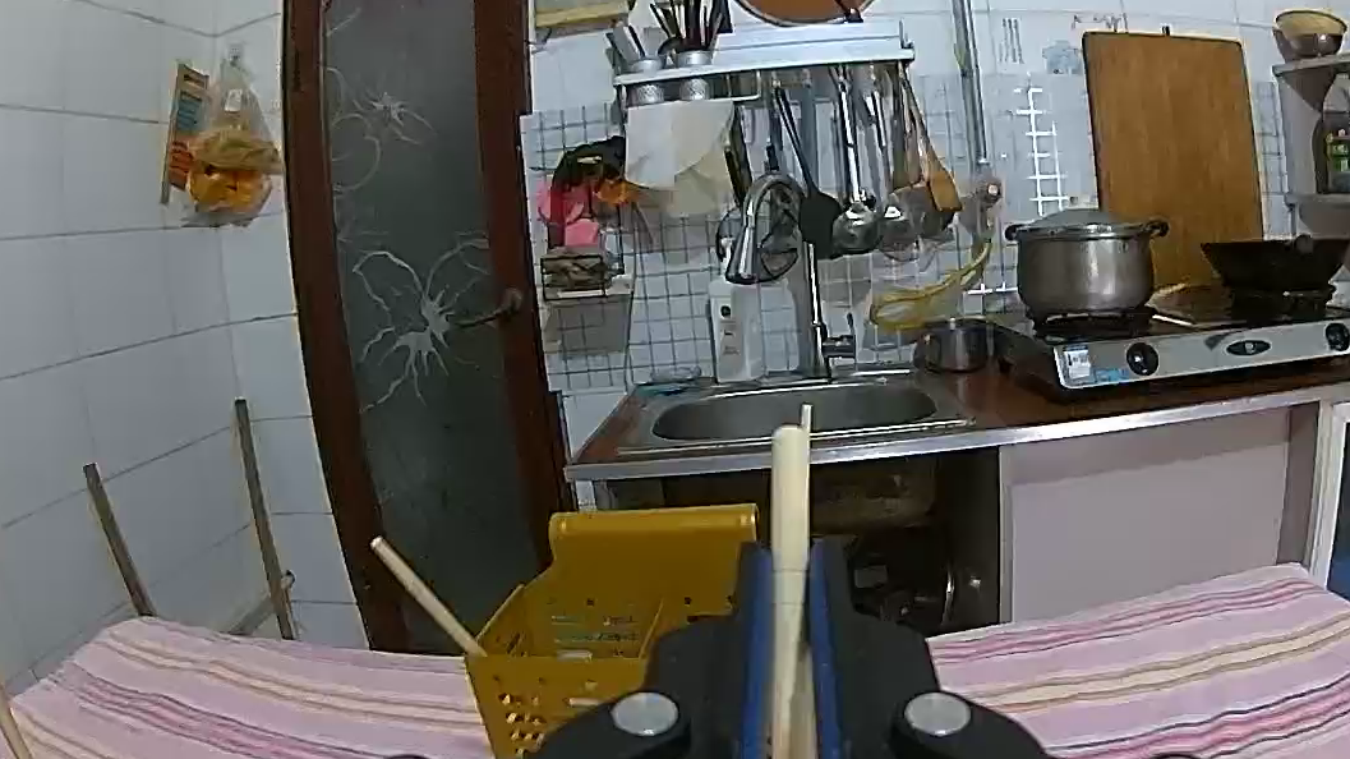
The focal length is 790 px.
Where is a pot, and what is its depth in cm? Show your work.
Pixel: (1076, 258)
Endpoints: (1086, 209), (1091, 313)
Span in the image = √((1091 - 1086)² + (313 - 209)²) = 104 px
True span ≈ 17.0 cm
Depth = focal length × true span / span in the image = 790 × 17.0 / 104 = 129.1 cm
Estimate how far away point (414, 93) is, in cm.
157.4
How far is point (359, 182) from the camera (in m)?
1.604
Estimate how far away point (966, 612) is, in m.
1.298
